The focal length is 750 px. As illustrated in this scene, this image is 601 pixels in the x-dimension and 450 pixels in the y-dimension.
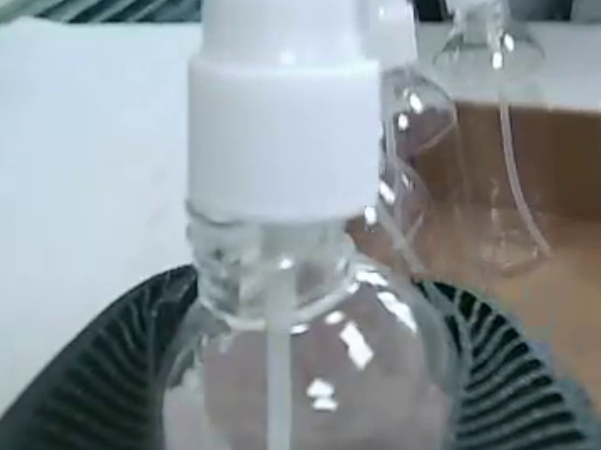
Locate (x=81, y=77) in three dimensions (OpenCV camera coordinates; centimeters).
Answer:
(-17.4, -11.7, 59.9)

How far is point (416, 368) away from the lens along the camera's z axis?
104mm

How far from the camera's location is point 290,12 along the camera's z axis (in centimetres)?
8.0

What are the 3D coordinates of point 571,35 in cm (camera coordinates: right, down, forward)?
(16.6, -11.6, 45.1)

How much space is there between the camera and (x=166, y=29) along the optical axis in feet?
2.126

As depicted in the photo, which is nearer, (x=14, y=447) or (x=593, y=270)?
(x=14, y=447)

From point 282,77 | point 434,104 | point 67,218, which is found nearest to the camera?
point 282,77

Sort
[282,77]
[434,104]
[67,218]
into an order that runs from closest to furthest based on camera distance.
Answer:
[282,77], [434,104], [67,218]

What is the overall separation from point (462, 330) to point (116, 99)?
481mm

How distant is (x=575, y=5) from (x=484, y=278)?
0.760 ft

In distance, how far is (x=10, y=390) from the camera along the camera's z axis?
326mm

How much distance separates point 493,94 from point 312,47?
7.33 inches

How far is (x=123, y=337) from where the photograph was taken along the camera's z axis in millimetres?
106

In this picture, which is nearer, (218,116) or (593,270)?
(218,116)

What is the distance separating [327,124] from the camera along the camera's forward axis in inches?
3.31

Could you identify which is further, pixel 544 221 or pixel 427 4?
pixel 427 4

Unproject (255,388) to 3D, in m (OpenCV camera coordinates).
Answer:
(-0.006, 0.021, 0.100)

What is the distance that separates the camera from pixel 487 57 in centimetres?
24.9

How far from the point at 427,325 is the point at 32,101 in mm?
539

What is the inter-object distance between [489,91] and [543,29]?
0.245 m

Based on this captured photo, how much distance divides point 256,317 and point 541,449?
0.037m

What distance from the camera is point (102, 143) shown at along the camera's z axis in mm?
495

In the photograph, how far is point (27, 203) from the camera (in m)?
0.455
